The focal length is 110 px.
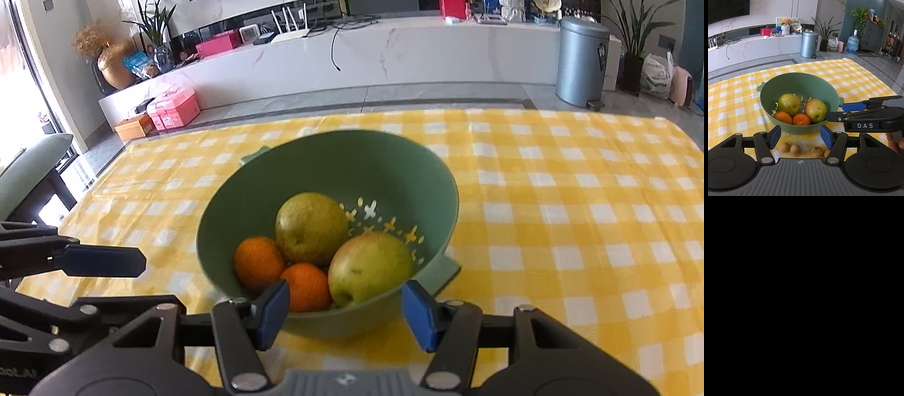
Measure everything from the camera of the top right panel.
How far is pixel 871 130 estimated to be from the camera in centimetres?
12.4

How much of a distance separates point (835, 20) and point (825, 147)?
2550 millimetres

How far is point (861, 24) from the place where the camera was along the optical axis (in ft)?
6.804

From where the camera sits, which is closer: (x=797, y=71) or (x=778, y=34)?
(x=797, y=71)

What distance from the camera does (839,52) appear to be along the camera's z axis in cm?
216.8

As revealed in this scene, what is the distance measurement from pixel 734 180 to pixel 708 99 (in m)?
0.442

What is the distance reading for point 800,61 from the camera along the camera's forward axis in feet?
5.139

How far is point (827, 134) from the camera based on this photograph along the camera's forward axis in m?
0.113

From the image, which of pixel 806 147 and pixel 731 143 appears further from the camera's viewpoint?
pixel 806 147

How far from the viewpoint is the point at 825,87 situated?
33.4 cm

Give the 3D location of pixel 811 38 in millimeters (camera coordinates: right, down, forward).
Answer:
(95, -872, 1485)

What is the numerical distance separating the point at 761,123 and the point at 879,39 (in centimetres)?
403.3

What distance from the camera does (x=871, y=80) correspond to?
573 mm

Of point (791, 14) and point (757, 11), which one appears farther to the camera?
point (791, 14)

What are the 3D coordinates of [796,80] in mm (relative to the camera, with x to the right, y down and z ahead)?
(-28, -56, 356)

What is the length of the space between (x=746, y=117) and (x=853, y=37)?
2.657 metres

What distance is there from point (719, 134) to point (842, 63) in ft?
2.366

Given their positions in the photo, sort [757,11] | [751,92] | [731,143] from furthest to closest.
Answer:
[757,11] → [751,92] → [731,143]

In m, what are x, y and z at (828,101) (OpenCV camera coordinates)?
(0.065, 0.010, 0.322)

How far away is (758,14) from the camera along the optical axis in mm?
1241

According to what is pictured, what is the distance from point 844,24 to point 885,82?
5.228 ft

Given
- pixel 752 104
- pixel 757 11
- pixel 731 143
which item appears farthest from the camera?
pixel 757 11

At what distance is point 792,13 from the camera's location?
1.492 metres
